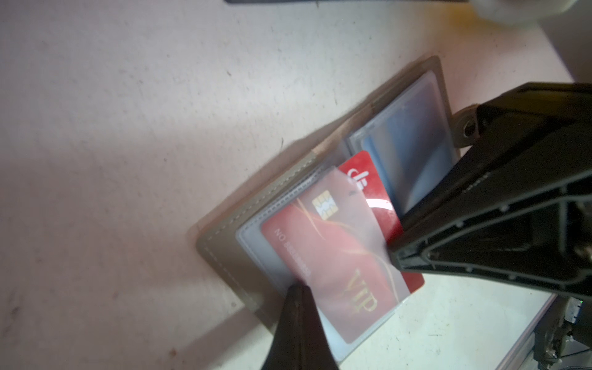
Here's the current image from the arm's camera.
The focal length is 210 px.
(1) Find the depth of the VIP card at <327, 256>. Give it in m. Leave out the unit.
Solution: 0.10
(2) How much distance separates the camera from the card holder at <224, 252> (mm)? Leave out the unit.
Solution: 84
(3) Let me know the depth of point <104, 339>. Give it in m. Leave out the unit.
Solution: 0.07
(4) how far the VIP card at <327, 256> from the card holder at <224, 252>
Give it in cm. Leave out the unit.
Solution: 5
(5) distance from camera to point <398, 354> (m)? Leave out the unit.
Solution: 0.15
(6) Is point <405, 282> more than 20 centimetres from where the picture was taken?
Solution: No.
